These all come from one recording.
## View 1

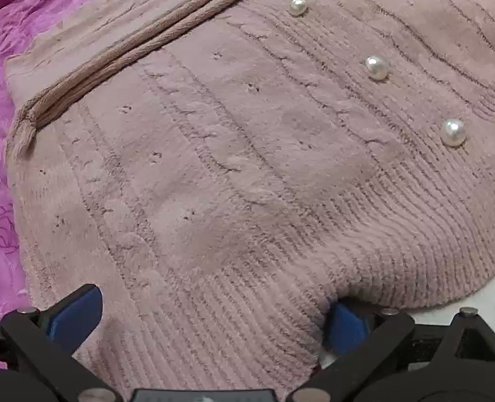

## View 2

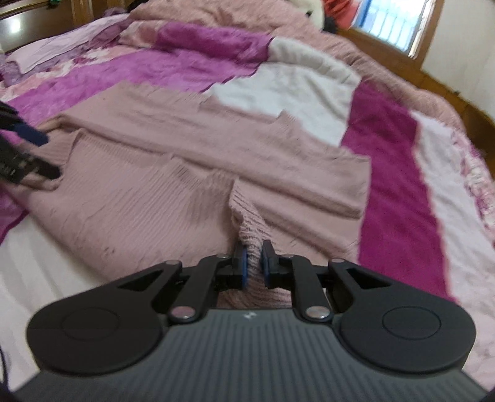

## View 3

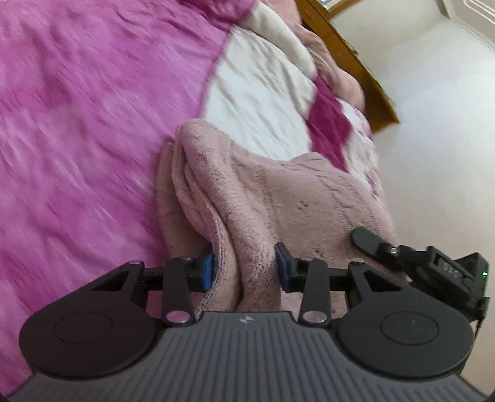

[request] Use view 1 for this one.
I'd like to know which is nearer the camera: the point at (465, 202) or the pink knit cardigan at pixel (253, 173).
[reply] the point at (465, 202)
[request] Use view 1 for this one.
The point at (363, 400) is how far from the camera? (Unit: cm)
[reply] 5.8cm
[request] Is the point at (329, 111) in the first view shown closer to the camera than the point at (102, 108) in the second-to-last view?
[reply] yes
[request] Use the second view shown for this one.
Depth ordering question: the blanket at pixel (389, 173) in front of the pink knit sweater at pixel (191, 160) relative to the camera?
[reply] no
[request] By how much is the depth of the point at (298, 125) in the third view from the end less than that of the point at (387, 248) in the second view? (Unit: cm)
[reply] 3.7cm
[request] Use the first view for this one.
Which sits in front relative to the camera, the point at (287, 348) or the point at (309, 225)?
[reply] the point at (287, 348)
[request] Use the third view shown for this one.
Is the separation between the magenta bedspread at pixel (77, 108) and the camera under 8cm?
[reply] no
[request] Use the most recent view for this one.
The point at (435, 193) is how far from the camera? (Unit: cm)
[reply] 147.3cm
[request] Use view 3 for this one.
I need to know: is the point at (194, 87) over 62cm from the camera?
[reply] no
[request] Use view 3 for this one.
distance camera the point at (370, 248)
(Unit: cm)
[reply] 16.6cm
